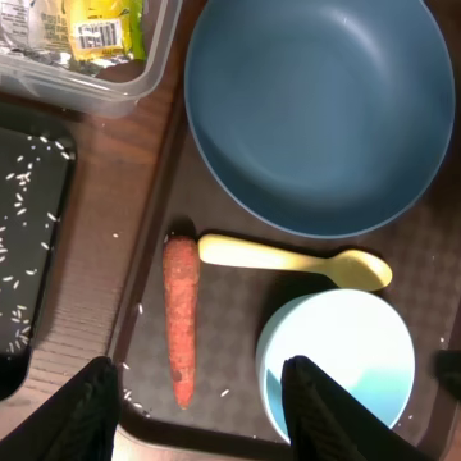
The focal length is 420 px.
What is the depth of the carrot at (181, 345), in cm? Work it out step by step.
Physical size ~ 12.7 cm
Edge pixels: (181, 237), (181, 406)
Size in pixels = 406 - 237 = 169 px
Depth = focal length * physical size / size in pixels = 420 * 12.7 / 169 = 31.6 cm
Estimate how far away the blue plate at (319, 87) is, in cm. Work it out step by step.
Physical size ~ 19.3 cm
Edge pixels: (188, 119), (452, 119)
Size in pixels = 452 - 188 = 264 px
Depth = focal length * physical size / size in pixels = 420 * 19.3 / 264 = 30.7 cm
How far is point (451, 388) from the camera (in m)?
0.217
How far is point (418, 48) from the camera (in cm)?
31.0
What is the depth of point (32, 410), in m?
0.302
